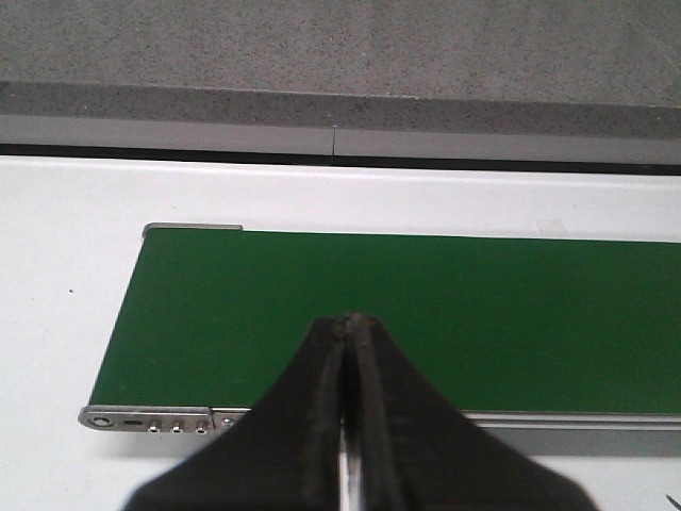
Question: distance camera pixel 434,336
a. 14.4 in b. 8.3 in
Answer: a

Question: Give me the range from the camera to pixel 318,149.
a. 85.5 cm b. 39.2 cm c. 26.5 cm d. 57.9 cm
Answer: d

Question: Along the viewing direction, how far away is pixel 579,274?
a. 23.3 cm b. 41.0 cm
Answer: b

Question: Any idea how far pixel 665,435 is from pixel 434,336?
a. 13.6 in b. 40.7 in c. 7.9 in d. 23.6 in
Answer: c

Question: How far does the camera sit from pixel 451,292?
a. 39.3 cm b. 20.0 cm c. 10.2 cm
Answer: a

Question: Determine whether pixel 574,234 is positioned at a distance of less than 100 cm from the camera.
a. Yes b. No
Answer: a

